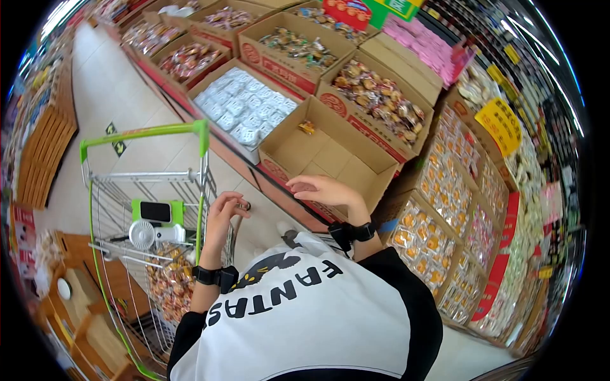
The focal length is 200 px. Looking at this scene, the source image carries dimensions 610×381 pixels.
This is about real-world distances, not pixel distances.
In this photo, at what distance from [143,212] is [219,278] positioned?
1.582 ft

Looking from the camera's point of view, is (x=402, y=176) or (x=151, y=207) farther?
(x=402, y=176)

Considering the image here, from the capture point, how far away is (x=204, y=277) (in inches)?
13.00

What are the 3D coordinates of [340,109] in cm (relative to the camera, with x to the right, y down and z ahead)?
(14.7, -23.4, 59.1)

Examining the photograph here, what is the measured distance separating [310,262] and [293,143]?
533 millimetres

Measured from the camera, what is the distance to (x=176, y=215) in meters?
0.584

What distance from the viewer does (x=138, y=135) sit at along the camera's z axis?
1.285 feet

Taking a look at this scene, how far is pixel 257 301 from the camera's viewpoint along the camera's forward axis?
0.725 feet

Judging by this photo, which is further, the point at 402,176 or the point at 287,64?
the point at 402,176

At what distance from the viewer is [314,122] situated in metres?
0.735

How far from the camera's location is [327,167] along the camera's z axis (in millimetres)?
737

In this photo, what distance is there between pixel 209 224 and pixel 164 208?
1.172ft

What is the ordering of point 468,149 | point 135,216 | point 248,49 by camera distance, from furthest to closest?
1. point 468,149
2. point 248,49
3. point 135,216

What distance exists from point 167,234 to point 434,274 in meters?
0.910

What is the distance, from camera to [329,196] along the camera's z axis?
36.0cm

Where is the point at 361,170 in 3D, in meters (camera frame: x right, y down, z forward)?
(0.262, -0.043, 0.739)

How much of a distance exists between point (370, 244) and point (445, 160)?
57.1 centimetres

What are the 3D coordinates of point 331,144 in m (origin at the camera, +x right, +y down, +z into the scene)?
(0.142, -0.142, 0.748)

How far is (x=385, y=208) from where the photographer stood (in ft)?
2.227

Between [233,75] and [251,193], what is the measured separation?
84.0 centimetres

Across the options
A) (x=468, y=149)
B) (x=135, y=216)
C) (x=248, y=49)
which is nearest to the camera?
(x=135, y=216)

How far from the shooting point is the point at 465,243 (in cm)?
54.1
